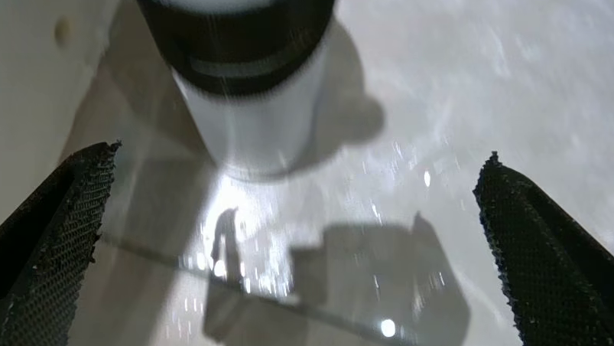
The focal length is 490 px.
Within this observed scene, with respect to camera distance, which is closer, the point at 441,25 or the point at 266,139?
the point at 266,139

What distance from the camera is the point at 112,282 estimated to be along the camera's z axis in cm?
25.9

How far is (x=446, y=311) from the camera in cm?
26.4

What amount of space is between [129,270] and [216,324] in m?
0.057

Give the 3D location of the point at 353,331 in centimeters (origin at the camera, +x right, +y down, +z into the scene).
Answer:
(2.3, 8.3, 25.8)

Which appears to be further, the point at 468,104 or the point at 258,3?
the point at 468,104

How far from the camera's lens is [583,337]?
0.278 ft

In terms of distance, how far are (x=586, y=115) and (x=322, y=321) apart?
0.187 m

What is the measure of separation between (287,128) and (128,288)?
131mm

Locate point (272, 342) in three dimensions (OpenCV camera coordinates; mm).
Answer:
(-19, 89, 255)

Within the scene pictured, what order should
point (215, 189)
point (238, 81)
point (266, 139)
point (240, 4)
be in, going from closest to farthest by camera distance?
point (240, 4)
point (238, 81)
point (266, 139)
point (215, 189)

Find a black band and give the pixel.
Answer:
(239,61)

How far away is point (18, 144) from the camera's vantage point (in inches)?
9.22

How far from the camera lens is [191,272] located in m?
0.262

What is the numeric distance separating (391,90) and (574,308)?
0.219 metres

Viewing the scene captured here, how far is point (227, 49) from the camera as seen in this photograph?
13.4cm

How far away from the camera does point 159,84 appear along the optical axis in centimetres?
29.0

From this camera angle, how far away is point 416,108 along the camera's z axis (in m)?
0.292
